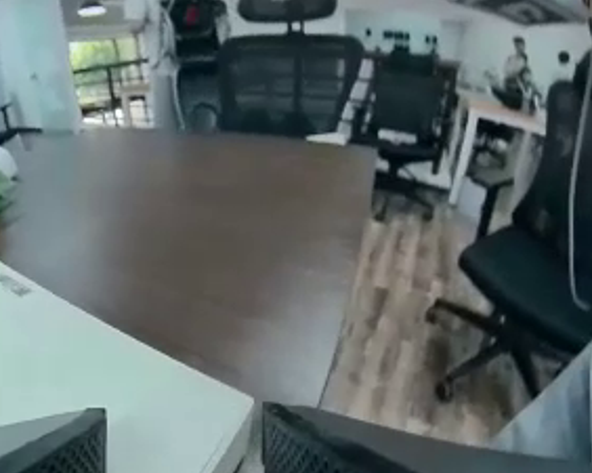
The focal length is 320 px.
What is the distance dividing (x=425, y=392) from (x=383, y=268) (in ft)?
2.35

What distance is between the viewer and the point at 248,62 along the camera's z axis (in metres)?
1.09

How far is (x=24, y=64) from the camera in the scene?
9.626ft

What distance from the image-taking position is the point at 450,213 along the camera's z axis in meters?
2.40

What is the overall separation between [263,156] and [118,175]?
26.5 cm

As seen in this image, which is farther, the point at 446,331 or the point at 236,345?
the point at 446,331

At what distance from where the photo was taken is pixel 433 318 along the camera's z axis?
54.26 inches

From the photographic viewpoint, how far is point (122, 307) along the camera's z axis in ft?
0.70

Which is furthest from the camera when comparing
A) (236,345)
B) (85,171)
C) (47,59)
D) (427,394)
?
(47,59)

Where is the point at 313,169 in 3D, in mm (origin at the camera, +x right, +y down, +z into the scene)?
(31, -111, 541)

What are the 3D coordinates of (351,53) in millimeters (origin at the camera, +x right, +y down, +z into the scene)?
(204, -577, 993)

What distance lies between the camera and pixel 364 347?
1206mm

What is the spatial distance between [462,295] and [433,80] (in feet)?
4.90

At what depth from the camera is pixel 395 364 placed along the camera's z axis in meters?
1.16

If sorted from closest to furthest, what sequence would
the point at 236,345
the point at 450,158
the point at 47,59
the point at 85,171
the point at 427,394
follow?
the point at 236,345, the point at 85,171, the point at 427,394, the point at 450,158, the point at 47,59

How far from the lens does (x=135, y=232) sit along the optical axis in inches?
12.43

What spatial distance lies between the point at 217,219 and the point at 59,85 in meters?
5.03

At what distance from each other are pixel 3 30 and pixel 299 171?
185.38 inches

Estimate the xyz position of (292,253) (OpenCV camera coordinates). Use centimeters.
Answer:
(-0.3, 1.6, 31.3)

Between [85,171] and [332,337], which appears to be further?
[85,171]

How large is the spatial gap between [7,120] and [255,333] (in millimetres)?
3993

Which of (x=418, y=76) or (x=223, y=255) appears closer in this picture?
(x=223, y=255)

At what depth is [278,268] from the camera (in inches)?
11.36
